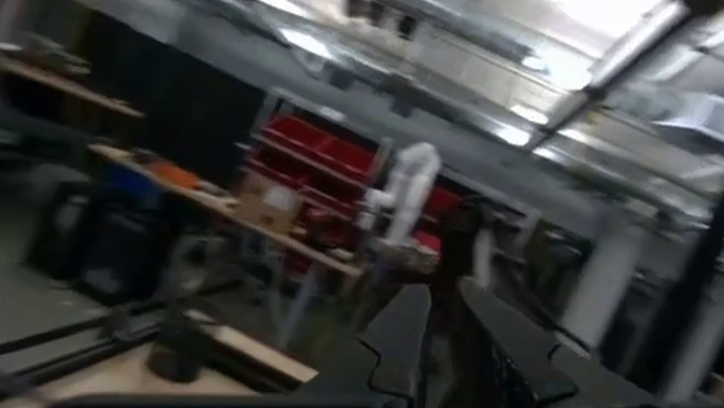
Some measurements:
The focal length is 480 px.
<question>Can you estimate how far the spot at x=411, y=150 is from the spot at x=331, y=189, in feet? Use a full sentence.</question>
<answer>The real-world distance between the spot at x=331, y=189 and the spot at x=411, y=150 is approximately 6.7 feet.</answer>
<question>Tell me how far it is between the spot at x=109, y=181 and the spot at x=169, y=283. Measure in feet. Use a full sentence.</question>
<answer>The vector from the spot at x=109, y=181 to the spot at x=169, y=283 has a length of 2.7 feet.</answer>
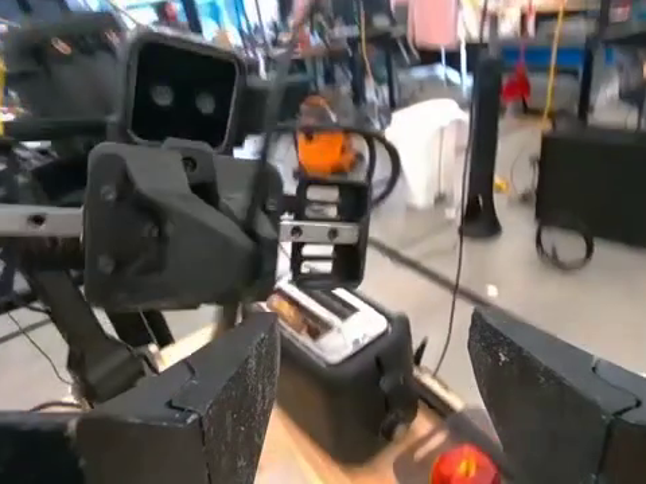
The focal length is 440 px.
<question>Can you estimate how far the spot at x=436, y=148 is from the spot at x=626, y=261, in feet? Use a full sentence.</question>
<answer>The real-world distance between the spot at x=626, y=261 and the spot at x=436, y=148 is approximately 4.2 feet.</answer>
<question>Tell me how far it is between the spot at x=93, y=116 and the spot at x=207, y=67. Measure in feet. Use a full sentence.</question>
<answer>The vector from the spot at x=93, y=116 to the spot at x=207, y=67 has a length of 0.2 feet.</answer>
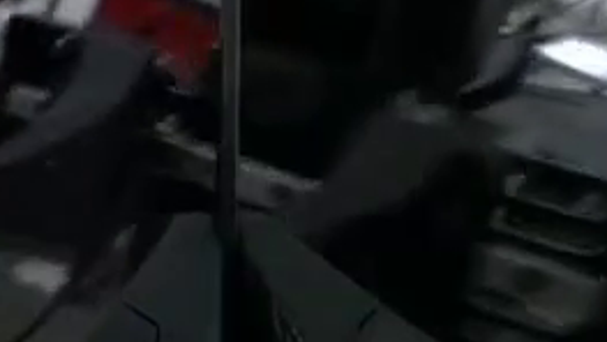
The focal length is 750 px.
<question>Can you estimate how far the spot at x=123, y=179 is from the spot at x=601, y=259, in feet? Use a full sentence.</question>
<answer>The real-world distance between the spot at x=601, y=259 and the spot at x=123, y=179 is approximately 0.4 feet.</answer>
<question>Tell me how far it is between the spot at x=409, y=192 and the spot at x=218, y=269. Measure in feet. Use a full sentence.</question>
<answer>The vector from the spot at x=409, y=192 to the spot at x=218, y=269 has a length of 0.3 feet.</answer>
